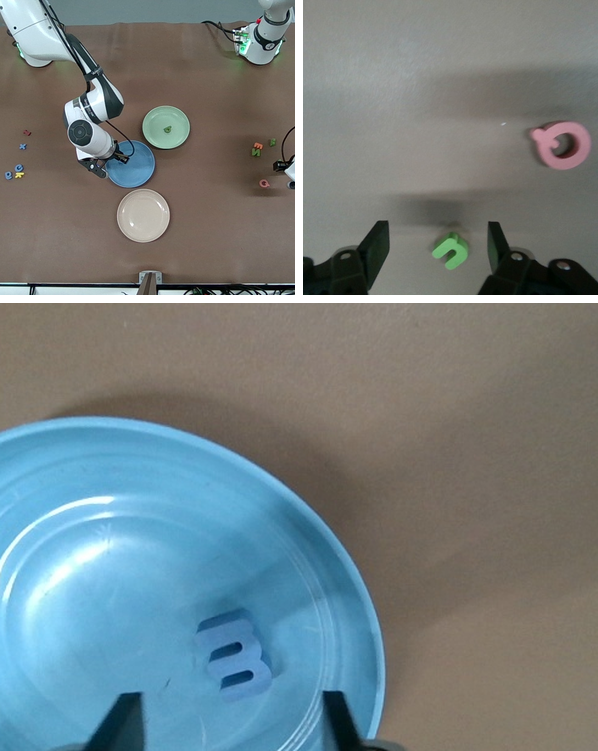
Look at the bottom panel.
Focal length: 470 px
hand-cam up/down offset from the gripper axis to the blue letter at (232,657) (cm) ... 0.9 up
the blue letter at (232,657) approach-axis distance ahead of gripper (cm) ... 3.0
